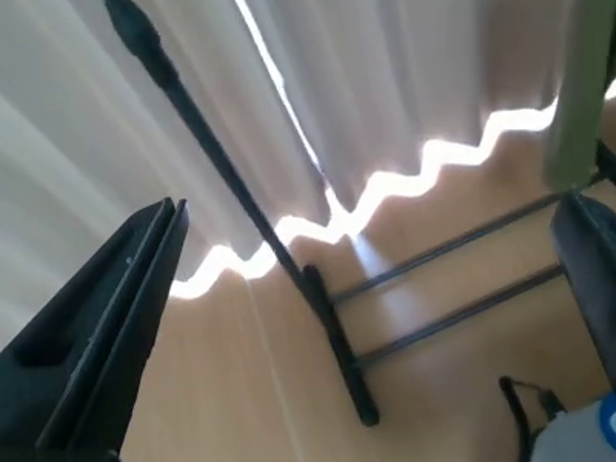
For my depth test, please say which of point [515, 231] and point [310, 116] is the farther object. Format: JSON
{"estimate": "point [515, 231]"}

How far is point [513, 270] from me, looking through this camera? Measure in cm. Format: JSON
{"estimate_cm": 104.8}

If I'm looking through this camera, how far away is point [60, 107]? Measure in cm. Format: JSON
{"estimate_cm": 78.3}

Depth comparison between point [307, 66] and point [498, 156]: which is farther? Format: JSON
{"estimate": "point [498, 156]"}

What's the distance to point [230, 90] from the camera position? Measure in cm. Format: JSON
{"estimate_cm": 84.9}

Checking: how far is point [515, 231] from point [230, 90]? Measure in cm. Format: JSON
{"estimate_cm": 67.9}

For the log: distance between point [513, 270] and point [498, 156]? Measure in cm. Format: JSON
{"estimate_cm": 30.2}

